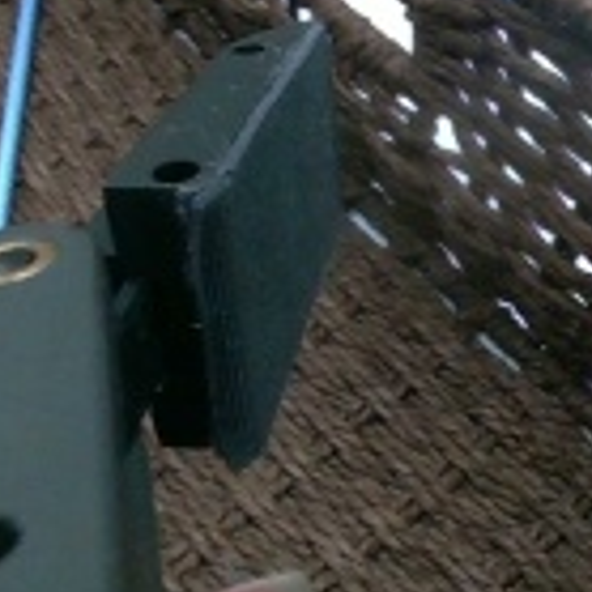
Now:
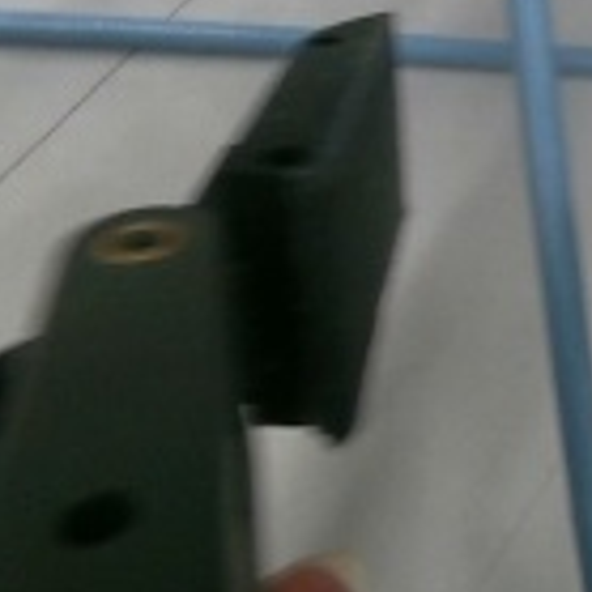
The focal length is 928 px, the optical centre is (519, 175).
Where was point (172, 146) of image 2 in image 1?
out of view
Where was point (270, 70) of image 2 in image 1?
out of view
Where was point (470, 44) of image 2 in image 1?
out of view
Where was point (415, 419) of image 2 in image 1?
out of view
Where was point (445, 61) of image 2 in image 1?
out of view
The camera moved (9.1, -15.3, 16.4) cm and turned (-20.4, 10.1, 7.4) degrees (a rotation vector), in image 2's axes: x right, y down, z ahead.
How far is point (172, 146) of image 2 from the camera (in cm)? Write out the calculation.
In image 1: out of view, so can't triangulate
Depth by eye ~ 14.4 cm
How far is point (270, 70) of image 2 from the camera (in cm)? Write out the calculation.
In image 1: out of view, so can't triangulate
Depth by eye ~ 15.2 cm
